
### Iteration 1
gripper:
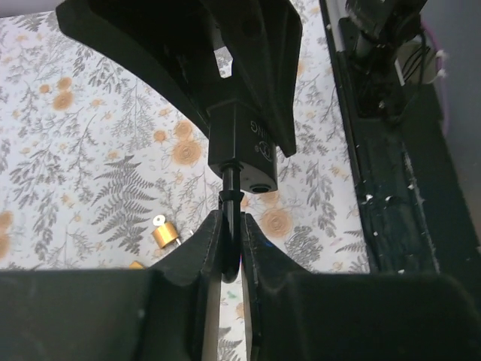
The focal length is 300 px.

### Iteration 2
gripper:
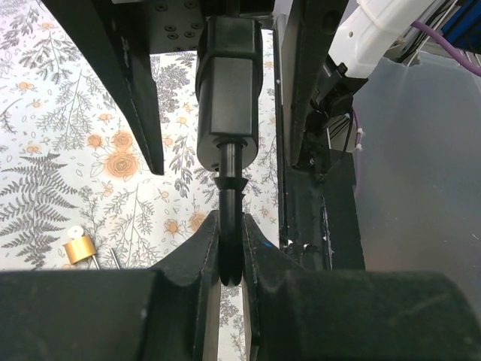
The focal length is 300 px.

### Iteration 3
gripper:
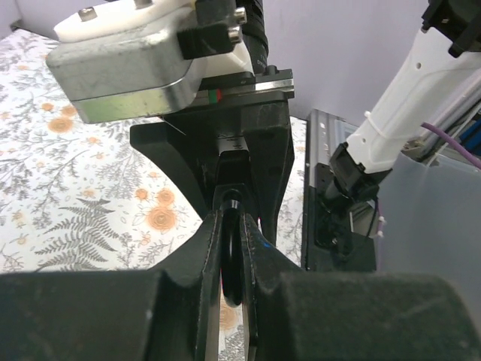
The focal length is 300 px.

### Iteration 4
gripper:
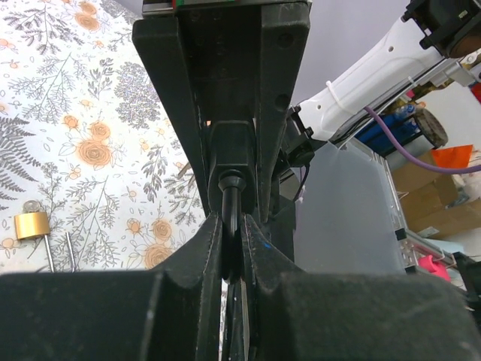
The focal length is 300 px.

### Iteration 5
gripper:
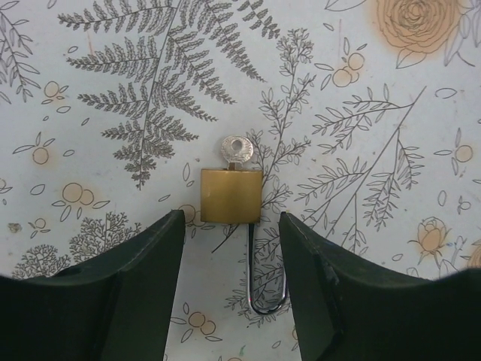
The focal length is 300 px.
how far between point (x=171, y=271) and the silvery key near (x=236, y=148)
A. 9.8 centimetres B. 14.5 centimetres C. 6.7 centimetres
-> C.
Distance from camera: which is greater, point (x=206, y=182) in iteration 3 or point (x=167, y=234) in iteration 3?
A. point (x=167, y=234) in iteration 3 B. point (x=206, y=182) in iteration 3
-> A.
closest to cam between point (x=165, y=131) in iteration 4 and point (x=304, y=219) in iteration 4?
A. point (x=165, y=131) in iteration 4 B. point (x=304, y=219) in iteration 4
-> A.
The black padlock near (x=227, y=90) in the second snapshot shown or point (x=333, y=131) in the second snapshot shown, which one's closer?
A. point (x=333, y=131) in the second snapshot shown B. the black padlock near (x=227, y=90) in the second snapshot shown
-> B.
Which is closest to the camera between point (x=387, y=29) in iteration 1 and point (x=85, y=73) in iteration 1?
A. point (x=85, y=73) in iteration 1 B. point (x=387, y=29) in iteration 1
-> B.
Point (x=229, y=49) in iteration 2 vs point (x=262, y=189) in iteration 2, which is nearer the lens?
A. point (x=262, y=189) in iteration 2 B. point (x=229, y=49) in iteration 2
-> B.
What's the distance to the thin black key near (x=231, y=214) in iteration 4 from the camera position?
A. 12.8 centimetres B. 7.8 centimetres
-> A.
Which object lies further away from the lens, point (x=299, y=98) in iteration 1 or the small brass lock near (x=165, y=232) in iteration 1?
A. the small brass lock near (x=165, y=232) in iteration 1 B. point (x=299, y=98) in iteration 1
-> B.
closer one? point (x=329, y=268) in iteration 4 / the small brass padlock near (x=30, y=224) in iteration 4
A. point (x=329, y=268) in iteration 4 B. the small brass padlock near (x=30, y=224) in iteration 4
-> B.
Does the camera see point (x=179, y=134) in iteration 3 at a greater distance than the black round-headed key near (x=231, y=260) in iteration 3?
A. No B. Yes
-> B.
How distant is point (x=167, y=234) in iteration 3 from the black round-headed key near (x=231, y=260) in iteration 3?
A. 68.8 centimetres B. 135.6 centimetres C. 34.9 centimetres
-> C.
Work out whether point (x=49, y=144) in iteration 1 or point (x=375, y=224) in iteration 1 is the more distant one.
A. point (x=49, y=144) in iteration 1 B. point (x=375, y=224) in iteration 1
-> A.
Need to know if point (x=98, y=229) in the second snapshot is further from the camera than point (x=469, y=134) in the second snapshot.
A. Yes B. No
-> B.
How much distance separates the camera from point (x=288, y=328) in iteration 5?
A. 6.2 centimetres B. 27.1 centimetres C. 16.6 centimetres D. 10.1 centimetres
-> C.
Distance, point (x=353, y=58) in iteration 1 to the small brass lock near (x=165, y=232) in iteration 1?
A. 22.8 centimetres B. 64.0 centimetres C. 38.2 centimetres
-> C.
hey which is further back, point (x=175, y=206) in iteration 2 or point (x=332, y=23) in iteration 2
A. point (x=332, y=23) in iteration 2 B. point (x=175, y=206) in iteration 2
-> B.
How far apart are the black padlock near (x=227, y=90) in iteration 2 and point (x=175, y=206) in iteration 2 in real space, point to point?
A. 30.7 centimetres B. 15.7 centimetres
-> A.
